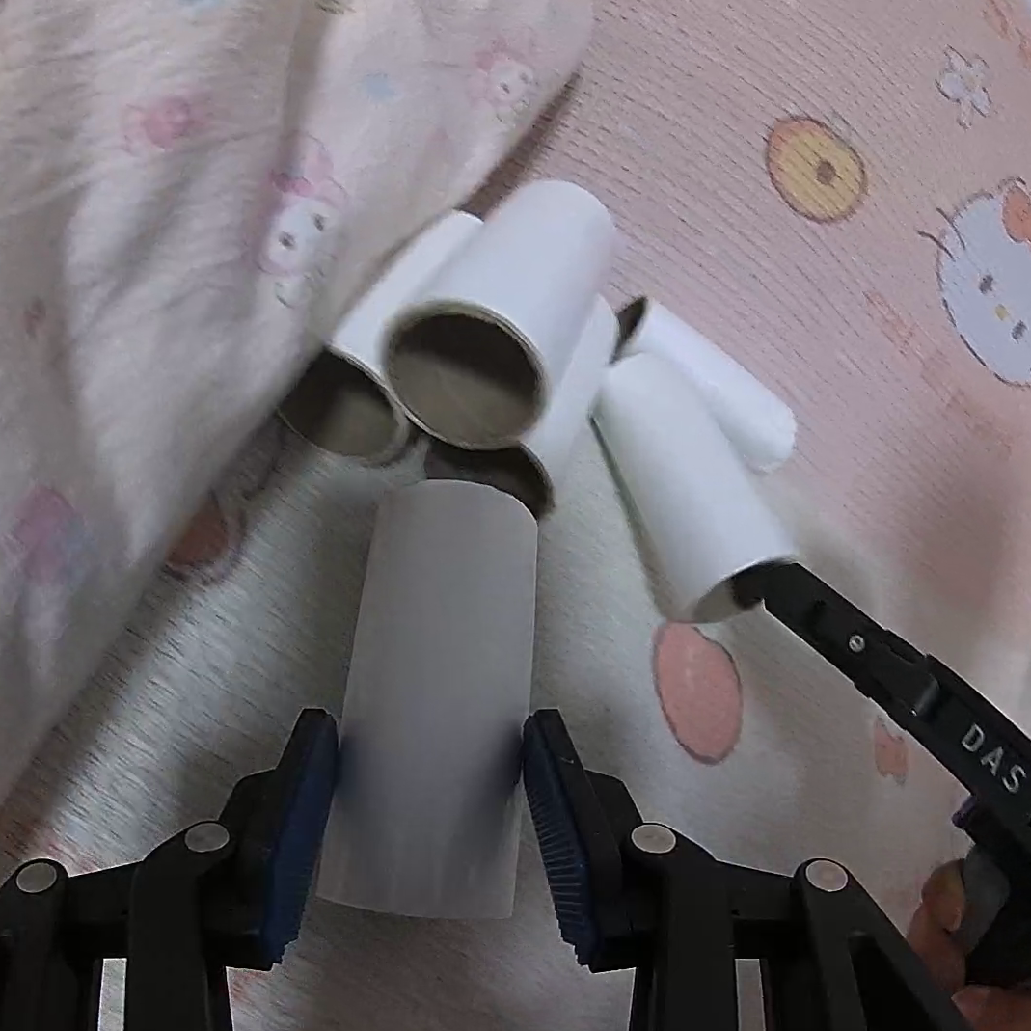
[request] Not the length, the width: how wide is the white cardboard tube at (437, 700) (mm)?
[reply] Maybe 38mm.
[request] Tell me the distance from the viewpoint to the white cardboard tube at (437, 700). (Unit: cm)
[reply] The camera is 11.4cm from the white cardboard tube at (437, 700).
